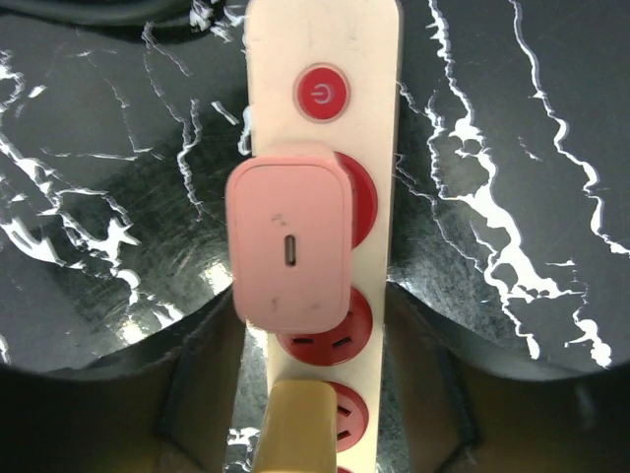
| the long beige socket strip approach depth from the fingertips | 37 millimetres. |
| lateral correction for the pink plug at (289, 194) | 5 millimetres left. |
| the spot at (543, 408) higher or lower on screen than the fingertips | Lower. |
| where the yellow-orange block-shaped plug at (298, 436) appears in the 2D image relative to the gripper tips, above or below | Below. |
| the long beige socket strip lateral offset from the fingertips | 6 millimetres left. |
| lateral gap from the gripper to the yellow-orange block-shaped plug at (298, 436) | 5 millimetres left. |
